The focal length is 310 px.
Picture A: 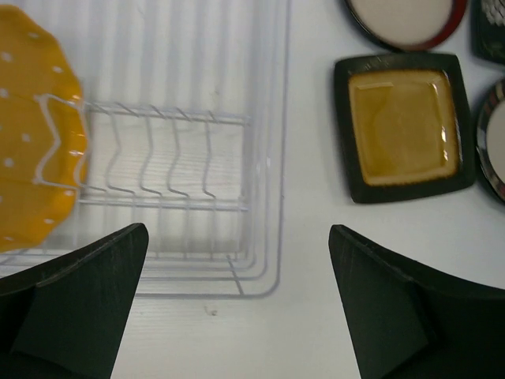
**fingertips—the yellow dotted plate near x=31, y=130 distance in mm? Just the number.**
251

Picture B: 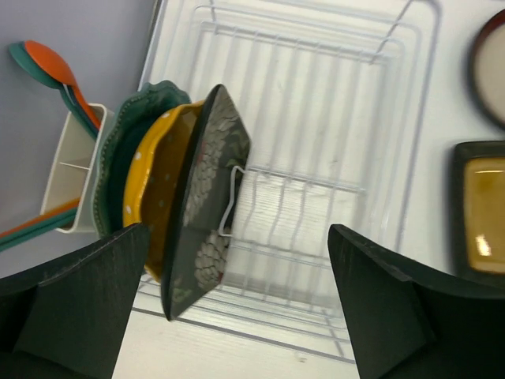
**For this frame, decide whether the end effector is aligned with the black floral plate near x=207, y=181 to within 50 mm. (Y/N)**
N

